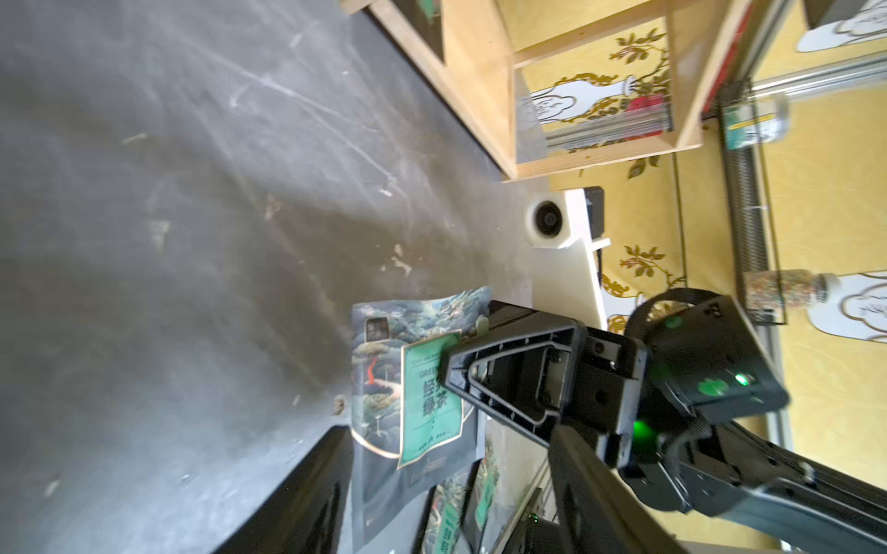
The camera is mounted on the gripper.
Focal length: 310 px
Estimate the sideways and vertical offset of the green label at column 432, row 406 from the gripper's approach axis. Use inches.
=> Left 0.2 in, down 1.1 in.
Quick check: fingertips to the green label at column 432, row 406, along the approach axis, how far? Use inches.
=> 1.4 in.
